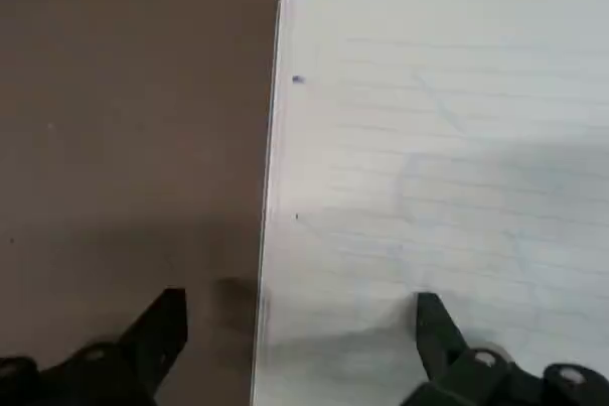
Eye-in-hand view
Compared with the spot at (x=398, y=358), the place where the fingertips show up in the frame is higher.
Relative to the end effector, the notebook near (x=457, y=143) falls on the right.
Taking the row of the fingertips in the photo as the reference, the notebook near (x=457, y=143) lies above it.
